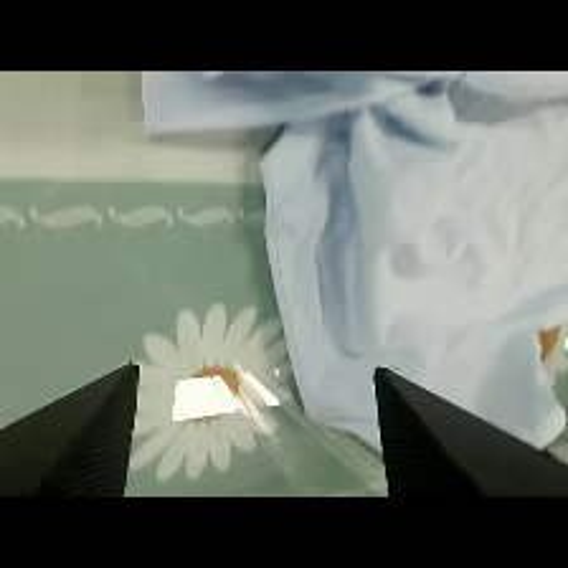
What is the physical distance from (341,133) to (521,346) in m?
0.27

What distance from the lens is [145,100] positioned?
277 millimetres

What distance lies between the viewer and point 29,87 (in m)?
0.25

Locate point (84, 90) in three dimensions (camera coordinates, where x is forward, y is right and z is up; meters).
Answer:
(0.263, -0.078, 0.088)

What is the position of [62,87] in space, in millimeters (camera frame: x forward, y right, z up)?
(258, -86, 88)

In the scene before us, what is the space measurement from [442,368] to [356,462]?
0.09m

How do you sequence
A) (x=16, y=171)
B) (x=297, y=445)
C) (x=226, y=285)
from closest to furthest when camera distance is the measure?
(x=16, y=171), (x=226, y=285), (x=297, y=445)

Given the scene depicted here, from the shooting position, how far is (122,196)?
28.6 centimetres

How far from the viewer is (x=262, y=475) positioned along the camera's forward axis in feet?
1.30

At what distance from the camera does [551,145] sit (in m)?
0.43

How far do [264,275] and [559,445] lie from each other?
1.356 ft

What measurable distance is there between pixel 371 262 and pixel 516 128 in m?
0.14

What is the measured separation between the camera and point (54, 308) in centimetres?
28.8

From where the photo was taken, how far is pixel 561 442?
59.5cm

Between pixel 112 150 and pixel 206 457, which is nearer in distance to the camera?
pixel 112 150

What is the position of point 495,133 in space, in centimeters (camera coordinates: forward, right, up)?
(39.6, 15.0, 10.5)

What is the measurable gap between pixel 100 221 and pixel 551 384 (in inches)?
17.19

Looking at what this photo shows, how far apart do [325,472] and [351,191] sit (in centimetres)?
20.1

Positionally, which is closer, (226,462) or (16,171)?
(16,171)

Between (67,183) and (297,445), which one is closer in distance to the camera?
(67,183)

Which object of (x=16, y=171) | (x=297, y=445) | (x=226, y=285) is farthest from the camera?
(x=297, y=445)

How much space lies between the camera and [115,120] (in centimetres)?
27.3

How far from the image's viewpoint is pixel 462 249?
16.47 inches
